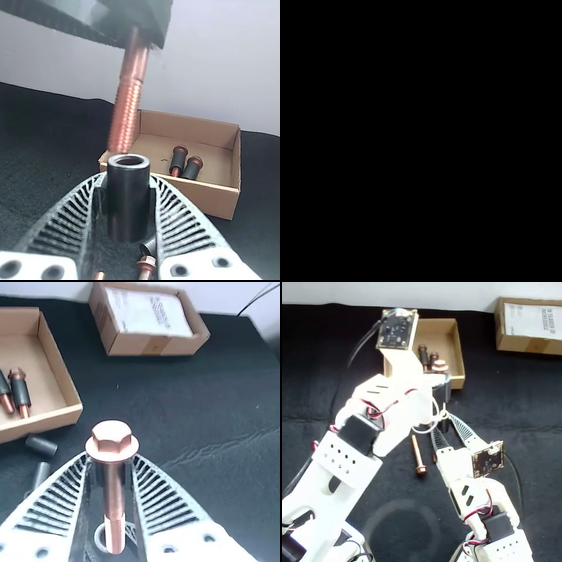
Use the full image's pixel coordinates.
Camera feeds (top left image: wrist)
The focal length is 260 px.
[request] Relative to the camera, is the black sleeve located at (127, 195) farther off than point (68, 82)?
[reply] no
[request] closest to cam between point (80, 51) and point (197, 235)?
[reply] point (197, 235)
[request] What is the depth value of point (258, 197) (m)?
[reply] 0.319 meters
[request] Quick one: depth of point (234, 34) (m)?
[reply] 0.400 meters
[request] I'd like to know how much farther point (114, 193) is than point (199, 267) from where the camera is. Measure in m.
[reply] 0.041 meters
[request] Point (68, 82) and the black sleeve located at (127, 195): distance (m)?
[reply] 0.492 meters
